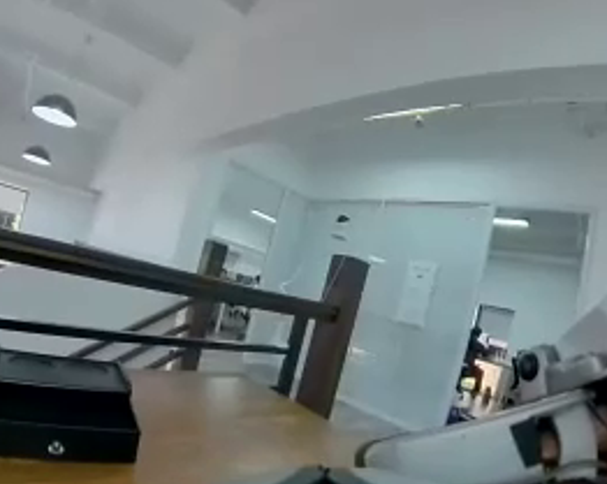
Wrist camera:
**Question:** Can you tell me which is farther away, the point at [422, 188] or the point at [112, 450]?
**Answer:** The point at [422, 188] lies farther out.

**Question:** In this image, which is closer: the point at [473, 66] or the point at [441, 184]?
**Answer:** Should be the point at [473, 66].

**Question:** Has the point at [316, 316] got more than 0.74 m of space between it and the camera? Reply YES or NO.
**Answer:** YES

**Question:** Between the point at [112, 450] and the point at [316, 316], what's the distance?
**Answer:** It's about 1.16 m.

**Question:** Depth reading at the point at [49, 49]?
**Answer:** Depth: 3.41 m.

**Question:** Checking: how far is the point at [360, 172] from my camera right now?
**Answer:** Approximately 3.89 m.

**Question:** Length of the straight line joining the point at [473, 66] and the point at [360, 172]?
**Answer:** Just about 2.55 m.

